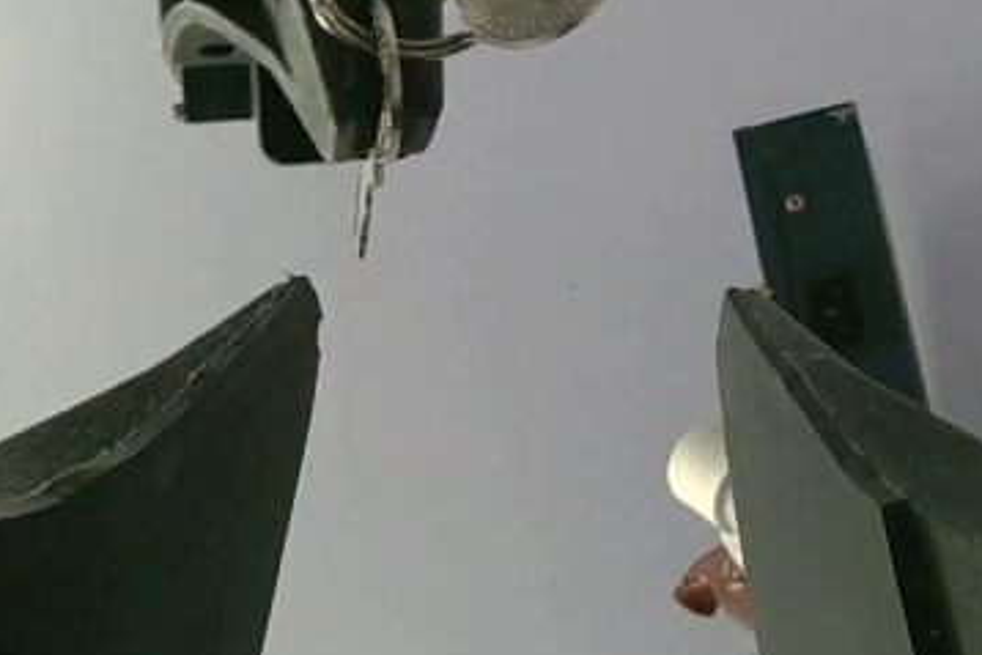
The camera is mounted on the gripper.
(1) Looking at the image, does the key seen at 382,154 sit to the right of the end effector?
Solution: Nope.
